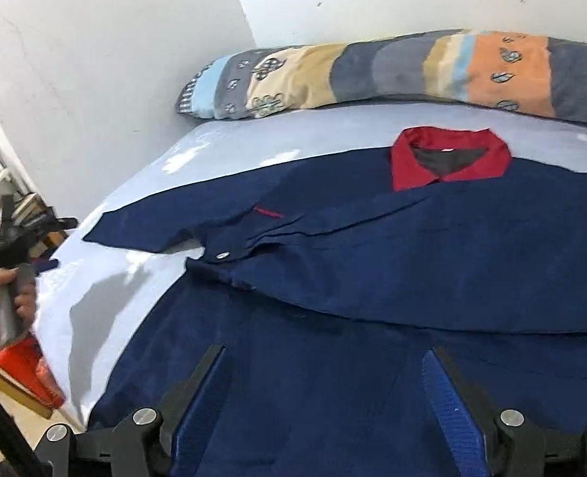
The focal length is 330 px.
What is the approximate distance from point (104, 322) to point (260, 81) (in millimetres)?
722

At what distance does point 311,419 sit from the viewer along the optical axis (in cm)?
22.7

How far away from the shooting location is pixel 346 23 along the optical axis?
3.510 ft

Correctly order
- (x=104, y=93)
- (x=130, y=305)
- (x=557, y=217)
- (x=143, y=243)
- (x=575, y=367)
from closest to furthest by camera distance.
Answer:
(x=575, y=367)
(x=557, y=217)
(x=130, y=305)
(x=143, y=243)
(x=104, y=93)

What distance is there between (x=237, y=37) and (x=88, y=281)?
1188 mm

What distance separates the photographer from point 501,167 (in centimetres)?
36.4

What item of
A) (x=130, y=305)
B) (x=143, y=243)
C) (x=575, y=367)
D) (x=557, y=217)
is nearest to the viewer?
(x=575, y=367)

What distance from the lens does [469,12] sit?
31.16 inches

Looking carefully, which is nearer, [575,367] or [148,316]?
[575,367]

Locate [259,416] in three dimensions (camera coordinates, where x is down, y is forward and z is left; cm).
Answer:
(14.5, 24.4, 3.1)

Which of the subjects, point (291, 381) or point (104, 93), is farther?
point (104, 93)

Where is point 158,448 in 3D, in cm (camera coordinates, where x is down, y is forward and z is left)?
(5.1, 6.5, 3.6)

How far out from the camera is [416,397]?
0.693 feet

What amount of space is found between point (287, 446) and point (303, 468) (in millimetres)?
23

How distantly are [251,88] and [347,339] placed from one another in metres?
0.804

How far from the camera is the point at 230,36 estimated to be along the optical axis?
1.210m

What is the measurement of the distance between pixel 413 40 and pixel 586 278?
0.637 metres

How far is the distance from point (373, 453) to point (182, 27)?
1.363 m

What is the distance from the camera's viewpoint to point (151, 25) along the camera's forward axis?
92.1cm

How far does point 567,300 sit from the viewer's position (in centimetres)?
20.9

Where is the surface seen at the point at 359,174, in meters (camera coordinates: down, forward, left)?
(-0.095, 0.471, -0.095)

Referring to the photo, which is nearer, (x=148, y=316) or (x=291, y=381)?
(x=291, y=381)

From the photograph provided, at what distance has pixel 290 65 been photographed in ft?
2.595
